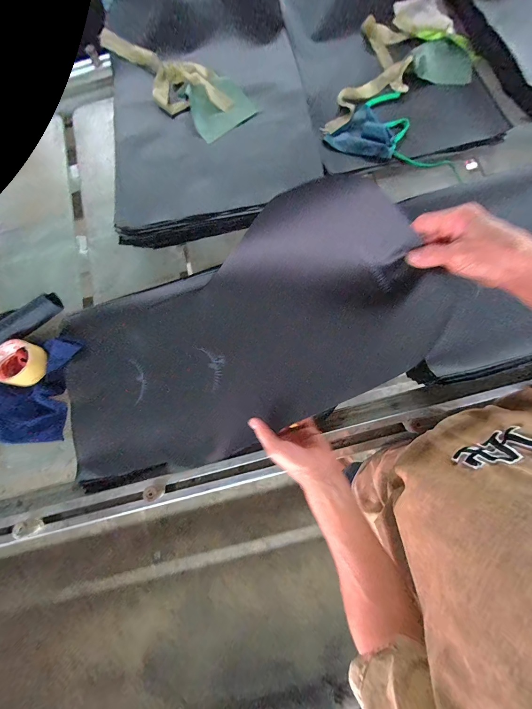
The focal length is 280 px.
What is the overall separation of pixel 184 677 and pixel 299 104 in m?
1.786

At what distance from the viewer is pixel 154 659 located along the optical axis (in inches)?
39.96

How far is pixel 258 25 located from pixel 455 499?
107.6cm

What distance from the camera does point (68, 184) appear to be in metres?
0.685

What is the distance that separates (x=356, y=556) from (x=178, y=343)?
1.364ft

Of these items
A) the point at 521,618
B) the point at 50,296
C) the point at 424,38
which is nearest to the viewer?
the point at 521,618

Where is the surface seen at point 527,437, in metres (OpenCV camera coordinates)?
(0.219, 0.070, 0.235)

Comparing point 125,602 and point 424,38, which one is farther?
point 125,602

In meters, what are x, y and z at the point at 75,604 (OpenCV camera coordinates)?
(-0.732, 0.960, 1.076)

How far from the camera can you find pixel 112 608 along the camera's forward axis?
1.054m

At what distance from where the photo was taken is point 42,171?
713 millimetres

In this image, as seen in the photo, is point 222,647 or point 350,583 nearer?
point 350,583

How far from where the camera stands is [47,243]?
63.4 centimetres

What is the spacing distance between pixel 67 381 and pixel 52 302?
17.7 cm

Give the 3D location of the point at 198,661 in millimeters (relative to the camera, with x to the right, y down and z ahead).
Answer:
(-245, 1116, 1015)

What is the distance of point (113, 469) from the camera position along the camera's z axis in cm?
48.3

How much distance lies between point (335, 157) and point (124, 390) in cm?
65.6

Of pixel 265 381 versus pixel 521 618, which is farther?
pixel 265 381

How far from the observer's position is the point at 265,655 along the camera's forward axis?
0.989 metres

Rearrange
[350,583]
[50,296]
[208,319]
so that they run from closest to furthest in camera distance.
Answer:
[350,583] → [208,319] → [50,296]

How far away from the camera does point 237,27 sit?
714 mm

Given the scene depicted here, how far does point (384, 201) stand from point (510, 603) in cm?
36.8

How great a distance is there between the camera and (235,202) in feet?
2.049
